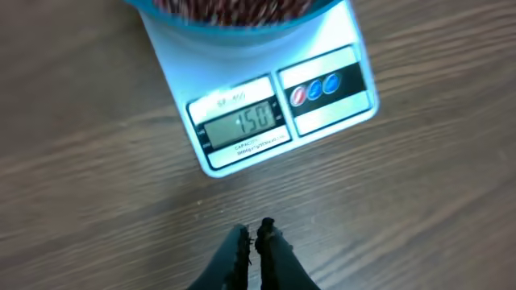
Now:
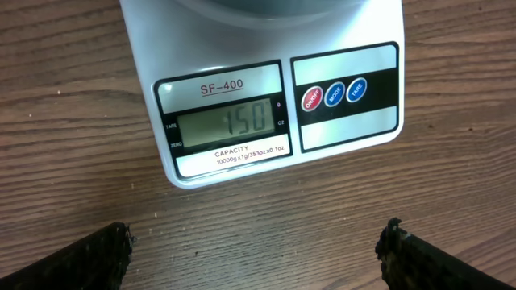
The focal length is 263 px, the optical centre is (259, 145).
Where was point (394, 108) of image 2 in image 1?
[365, 92]
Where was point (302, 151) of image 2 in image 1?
[299, 136]
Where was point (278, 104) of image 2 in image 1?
[274, 104]
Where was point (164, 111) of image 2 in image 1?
[195, 122]
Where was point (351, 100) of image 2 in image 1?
[328, 92]
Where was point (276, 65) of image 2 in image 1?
[266, 77]
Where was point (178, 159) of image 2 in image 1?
[209, 156]
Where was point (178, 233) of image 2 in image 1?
[218, 215]
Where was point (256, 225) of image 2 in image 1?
[277, 202]
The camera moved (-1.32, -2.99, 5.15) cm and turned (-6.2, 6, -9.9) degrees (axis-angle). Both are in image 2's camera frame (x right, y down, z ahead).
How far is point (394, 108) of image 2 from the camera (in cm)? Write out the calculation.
Same point in image 1: (365, 92)
Lens distortion: small
Without the rotation = (365, 92) rotated by (6.2, -6, 9.9) degrees = (346, 81)
Disparity in x = 346 - 394 = -48 px
Pixels from centre = 346 - 259 = 87 px
Depth = (focal length × move right - pixels from centre × move ahead) / disparity = (263 × (-1.32) - 87 × 5.15) / (-48) = (-347.16 - 448.05) / (-48) = -795.21 / (-48) = 16.6 cm
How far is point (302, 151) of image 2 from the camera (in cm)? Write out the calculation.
Same point in image 1: (299, 136)
Lens distortion: small
Without the rotation = (299, 136) rotated by (6.2, -6, 9.9) degrees = (275, 112)
Disparity in y = 112 - 151 = -39 px
Pixels from centre = 112 - 145 = -33 px
Depth = (focal length × move down - pixels from centre × move ahead) / disparity = (263 × (-2.99) - (-33) × 5.15) / (-39) = (-786.37 - (-169.95)) / (-39) = -616.42 / (-39) = 15.8 cm
